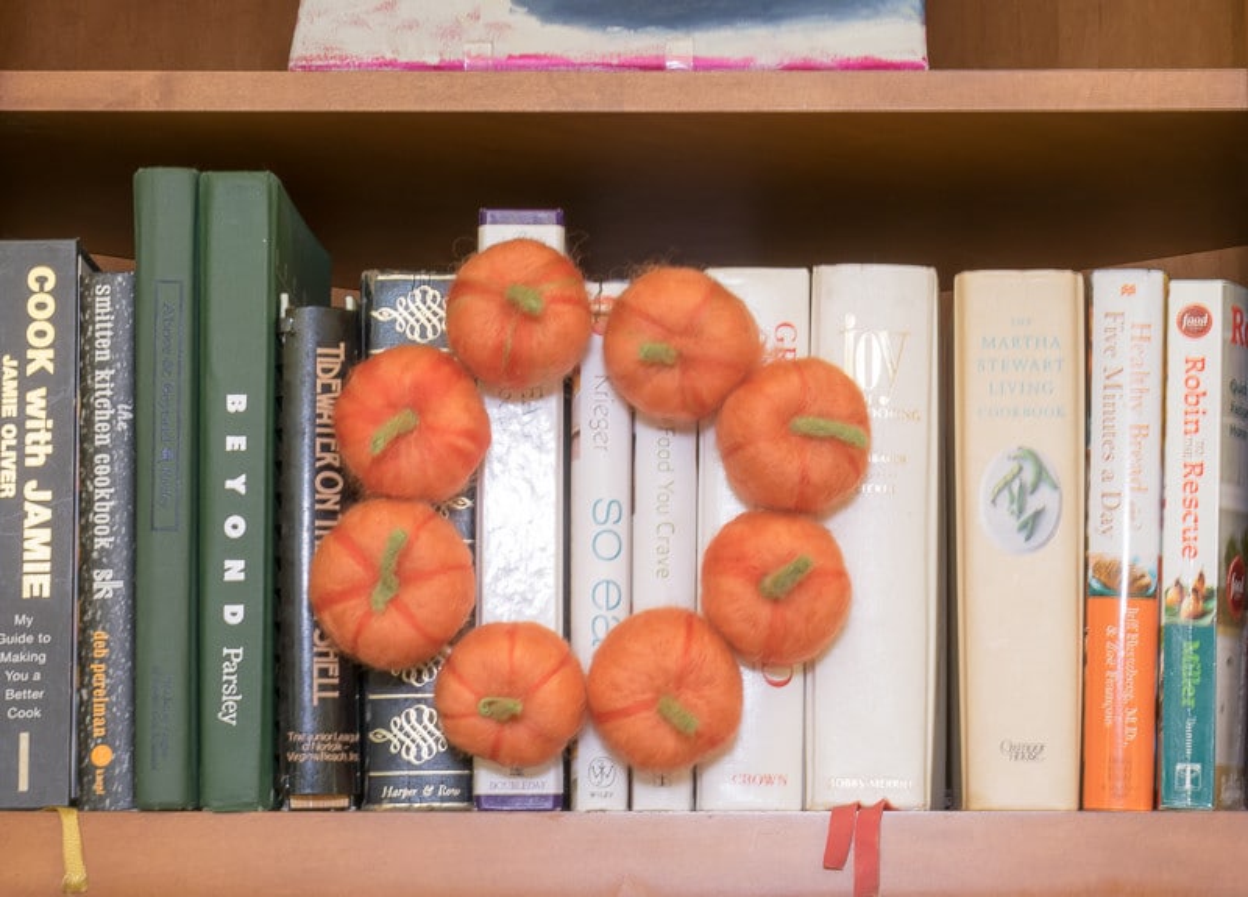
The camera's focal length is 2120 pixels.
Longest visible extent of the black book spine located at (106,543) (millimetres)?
Approx. 240 mm.
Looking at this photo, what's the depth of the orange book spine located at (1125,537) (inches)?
Approx. 37.6 in.
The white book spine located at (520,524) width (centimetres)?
Approx. 3.8 cm.
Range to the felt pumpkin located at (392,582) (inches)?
Approx. 36.0 in.
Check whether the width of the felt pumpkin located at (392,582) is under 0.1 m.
Yes.
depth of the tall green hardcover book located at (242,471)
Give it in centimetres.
Approx. 94.8 cm.
